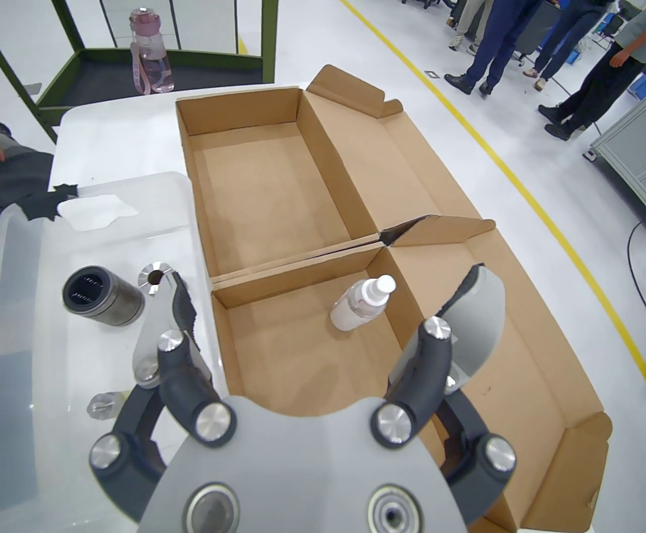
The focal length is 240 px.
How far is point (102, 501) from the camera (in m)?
0.214
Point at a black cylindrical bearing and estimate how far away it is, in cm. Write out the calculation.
Position in the image: (102, 298)
Endpoints: (96, 320), (112, 272)
Size in pixels = √((112 - 96)² + (320 - 272)²) = 51 px
Actual size ≈ 5.3 cm
Depth = focal length · actual size / size in pixels = 240 · 5.3 / 51 = 24.9 cm
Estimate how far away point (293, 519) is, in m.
0.042
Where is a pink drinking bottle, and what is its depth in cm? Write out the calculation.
Position in the image: (148, 56)
Endpoints: (131, 54), (165, 48)
Size in pixels = √((165 - 131)² + (54 - 48)²) = 35 px
Actual size ≈ 9.7 cm
Depth = focal length · actual size / size in pixels = 240 · 9.7 / 35 = 66.5 cm
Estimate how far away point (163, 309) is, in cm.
9.5
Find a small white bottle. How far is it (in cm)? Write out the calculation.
Position in the image: (361, 305)
Endpoints: (349, 287), (377, 317)
Size in pixels = √((377 - 349)² + (317 - 287)²) = 41 px
Actual size ≈ 4.0 cm
Depth = focal length · actual size / size in pixels = 240 · 4.0 / 41 = 23.4 cm
